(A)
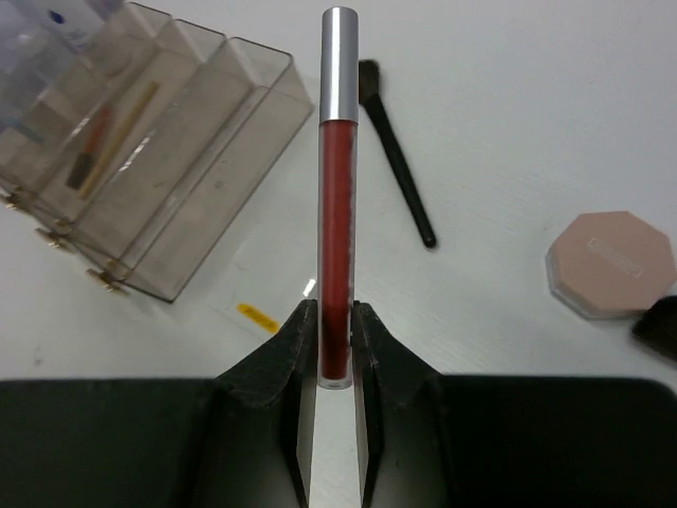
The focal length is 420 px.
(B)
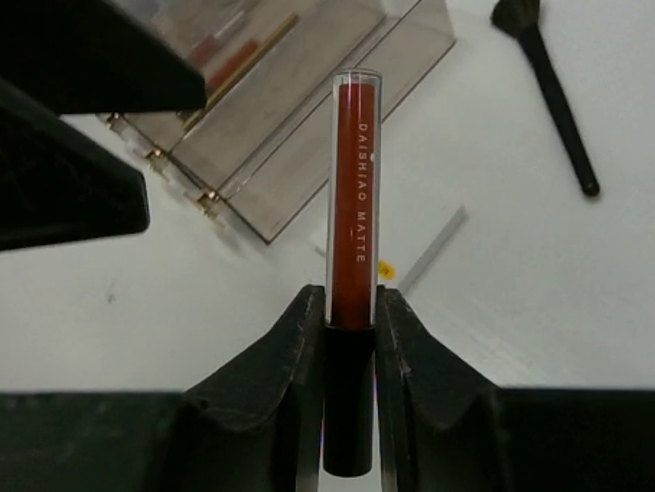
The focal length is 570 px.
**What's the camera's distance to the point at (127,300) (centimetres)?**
44.1cm.

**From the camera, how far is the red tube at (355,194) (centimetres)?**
14.6cm.

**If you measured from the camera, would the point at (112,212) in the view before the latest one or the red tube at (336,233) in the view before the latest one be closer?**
The red tube at (336,233) in the view before the latest one.

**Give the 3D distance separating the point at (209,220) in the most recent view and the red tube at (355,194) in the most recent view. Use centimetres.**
31.9cm.

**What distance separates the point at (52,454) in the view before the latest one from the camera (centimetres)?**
3.0cm.

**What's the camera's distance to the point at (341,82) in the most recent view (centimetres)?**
14.7cm.

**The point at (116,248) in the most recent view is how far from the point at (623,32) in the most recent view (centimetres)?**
42.1cm.

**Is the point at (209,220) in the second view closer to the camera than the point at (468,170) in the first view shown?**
No.

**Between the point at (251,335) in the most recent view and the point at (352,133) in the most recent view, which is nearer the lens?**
The point at (352,133) in the most recent view.

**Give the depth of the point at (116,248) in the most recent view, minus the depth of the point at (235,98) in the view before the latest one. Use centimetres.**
6.3cm.

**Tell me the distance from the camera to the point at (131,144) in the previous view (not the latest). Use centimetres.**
43.3cm.

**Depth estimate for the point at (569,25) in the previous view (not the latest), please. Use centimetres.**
35.1cm.

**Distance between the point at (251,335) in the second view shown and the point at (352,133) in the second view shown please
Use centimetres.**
25.8cm.

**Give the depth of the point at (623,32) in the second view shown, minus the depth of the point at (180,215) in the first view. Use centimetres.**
6.5cm.

